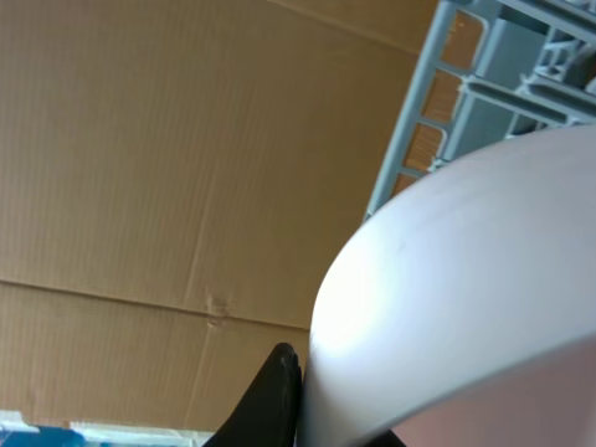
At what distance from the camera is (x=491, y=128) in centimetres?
30.5

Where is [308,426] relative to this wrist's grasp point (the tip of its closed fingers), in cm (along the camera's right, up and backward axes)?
(0.2, 0.4, 3.7)

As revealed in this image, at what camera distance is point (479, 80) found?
240mm

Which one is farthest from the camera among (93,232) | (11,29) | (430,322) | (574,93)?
(93,232)

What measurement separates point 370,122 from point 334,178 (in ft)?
0.26

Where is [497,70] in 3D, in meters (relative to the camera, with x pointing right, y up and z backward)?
(0.145, 0.112, -0.291)

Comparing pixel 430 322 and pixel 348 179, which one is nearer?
pixel 430 322

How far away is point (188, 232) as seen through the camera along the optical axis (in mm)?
489

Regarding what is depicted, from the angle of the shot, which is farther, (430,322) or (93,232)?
(93,232)

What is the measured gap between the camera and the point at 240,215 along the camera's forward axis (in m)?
0.49

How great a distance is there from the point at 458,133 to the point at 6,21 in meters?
0.43

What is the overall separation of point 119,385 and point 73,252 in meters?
0.20

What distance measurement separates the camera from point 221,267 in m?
0.51

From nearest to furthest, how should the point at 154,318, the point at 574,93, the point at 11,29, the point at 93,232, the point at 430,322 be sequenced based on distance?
the point at 430,322, the point at 574,93, the point at 11,29, the point at 93,232, the point at 154,318

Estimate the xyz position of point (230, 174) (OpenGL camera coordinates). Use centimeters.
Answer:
(-7.9, 5.7, -47.3)

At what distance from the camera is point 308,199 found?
19.65 inches

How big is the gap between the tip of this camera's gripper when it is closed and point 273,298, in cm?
45.0

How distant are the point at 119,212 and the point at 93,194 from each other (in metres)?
0.03

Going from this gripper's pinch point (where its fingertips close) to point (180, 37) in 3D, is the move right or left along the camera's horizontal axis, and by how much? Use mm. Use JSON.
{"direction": "left", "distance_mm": 121}

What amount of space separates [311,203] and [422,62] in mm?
242

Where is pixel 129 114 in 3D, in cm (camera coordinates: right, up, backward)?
(-18.1, 11.7, -43.3)

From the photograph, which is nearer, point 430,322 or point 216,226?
point 430,322

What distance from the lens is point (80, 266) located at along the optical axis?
0.48 metres

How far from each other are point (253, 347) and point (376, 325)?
521mm

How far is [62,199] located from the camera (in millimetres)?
452

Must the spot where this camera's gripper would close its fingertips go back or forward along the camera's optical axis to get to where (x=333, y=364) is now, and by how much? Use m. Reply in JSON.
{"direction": "back", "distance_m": 0.022}

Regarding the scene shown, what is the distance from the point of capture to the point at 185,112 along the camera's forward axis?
0.44 meters
